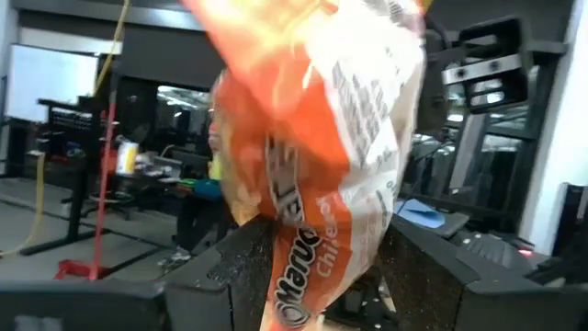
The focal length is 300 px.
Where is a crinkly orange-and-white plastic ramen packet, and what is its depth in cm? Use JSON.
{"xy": [317, 88], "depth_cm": 7.9}
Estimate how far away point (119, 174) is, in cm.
206.0
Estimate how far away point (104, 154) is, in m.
2.062
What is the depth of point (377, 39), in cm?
8.5
